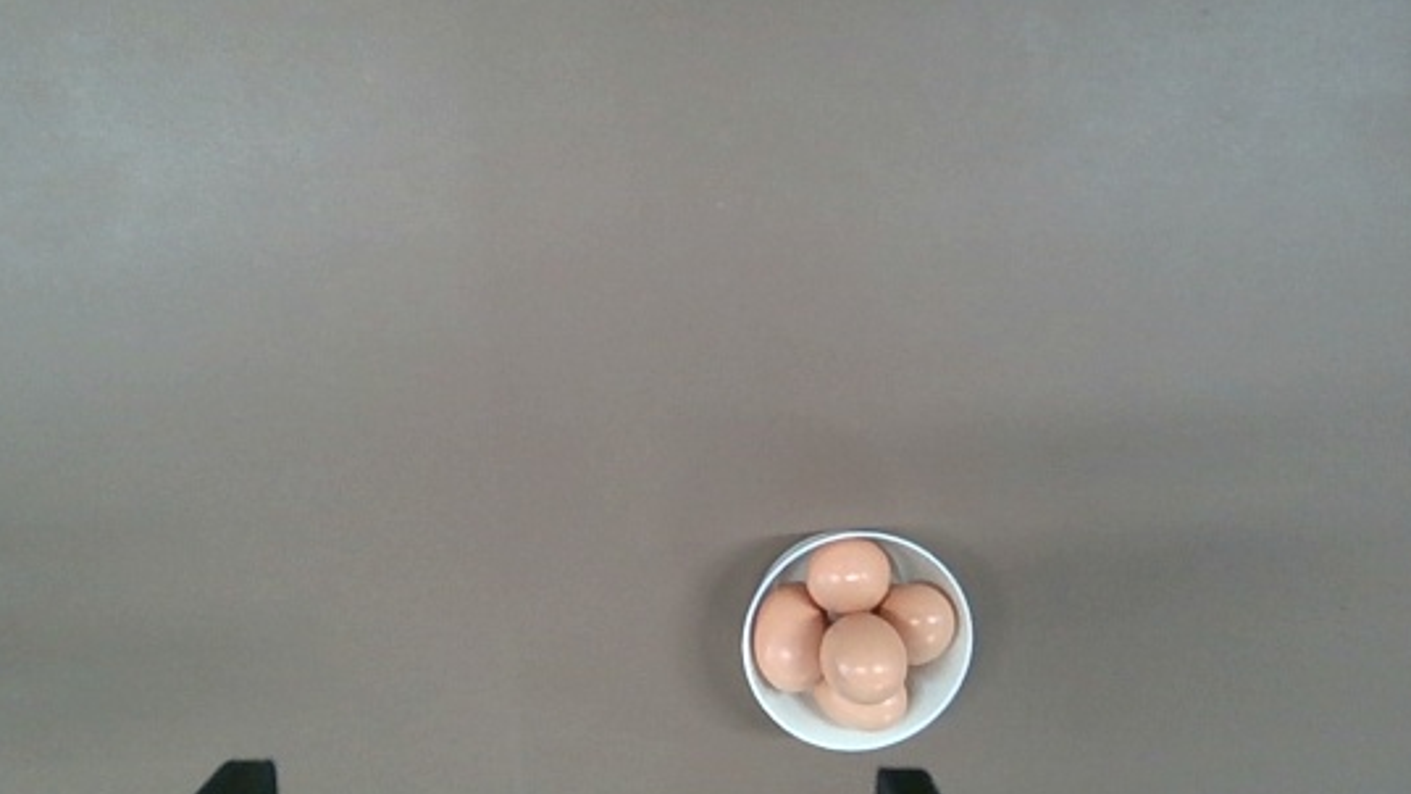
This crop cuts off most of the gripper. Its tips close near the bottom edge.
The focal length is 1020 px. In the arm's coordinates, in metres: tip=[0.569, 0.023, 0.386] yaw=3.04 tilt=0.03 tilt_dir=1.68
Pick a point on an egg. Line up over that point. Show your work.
Egg: at (918, 611)
Going straight down, the gripper lands at: (621, 429)
Gap right in the picture ≈ 0.149 m
Gap up in the picture ≈ -0.088 m
Picture right, in the arm's axes = (cos(yaw), sin(yaw)) = (cos(3.04), sin(3.04)) = (-0.995, 0.101)
Picture up, in the arm's axes = (-sin(yaw), cos(yaw)) = (-0.101, -0.995)
Move = gap right · picture right + gap up · picture up = 0.149 · (-0.995, 0.101) + (-0.088) · (-0.101, -0.995) = (-0.139, 0.103) m
New position = tip + move = (0.569, 0.023) + (-0.139, 0.103) = (0.430, 0.126) m
Distance to move = √((-0.139)² + 0.103²) = 0.173 m
Already lined up (within 0.02 m)? 0.173 ≥ 0.02, so no
